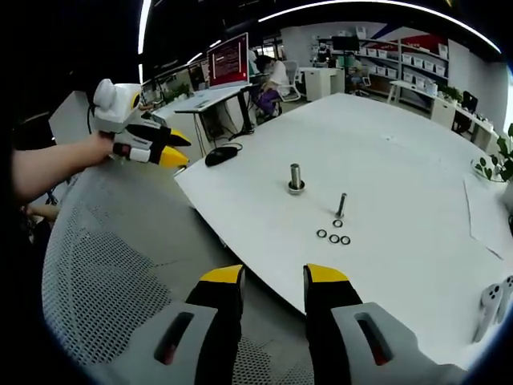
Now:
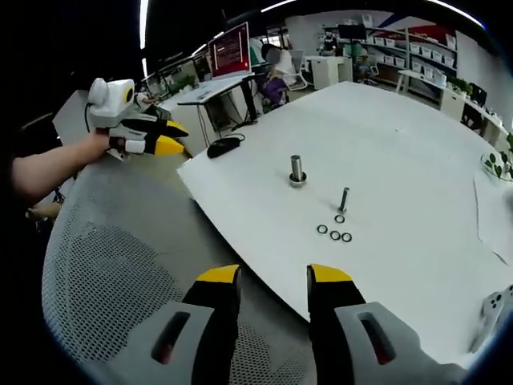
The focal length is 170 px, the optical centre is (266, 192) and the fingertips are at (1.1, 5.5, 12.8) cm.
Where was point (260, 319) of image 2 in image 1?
[261, 322]
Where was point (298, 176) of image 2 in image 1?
[297, 184]
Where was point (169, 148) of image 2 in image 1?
[173, 160]
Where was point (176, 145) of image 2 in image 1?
[181, 157]
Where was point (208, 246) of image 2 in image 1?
[208, 252]
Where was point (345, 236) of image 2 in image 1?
[343, 239]
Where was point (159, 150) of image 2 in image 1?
[164, 161]
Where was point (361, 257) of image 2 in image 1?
[358, 259]
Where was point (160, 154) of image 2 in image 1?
[164, 164]
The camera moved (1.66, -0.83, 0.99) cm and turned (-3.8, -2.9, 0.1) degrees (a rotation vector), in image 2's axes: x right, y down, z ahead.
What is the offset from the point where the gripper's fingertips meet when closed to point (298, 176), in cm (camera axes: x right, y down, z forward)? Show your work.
In image 1: (297, 184)
Lens distortion: small
Corrected for the turn = (297, 184) rotated by (3.8, 2.9, -0.1) degrees = (306, 172)
Shift in x = 306 - 298 = 8 px, too small to triangulate
Depth by eye ≈ 33.2 cm
Right of the camera = (x - centre x) × depth / focal length = (298 - 266) × 33.2 / 170 = 6.2 cm
Down from the camera = (y - centre y) × depth / focal length = (176 - 192) × 33.2 / 170 = -3.1 cm
From the fingertips = (right, down, depth) - fingertips = (6.2, -3.1, 33.2) - (1.1, 5.5, 12.8) = (5.1, -8.6, 20.4) cm
If I closed now, would that point be between the fingertips? no
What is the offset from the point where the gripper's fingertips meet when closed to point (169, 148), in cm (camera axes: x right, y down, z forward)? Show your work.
In image 1: (173, 160)
Lens distortion: too large to triangulate
Depth by eye ≈ 22.0 cm
Right of the camera ≈ -14.6 cm
Down from the camera ≈ -6.6 cm
From the fingertips = (right, down, depth) - fingertips = (-14.6, -6.6, 22.0) - (1.1, 5.5, 12.8) = (-15.7, -12.1, 9.2) cm
If I closed now, would that point be between the fingertips? no
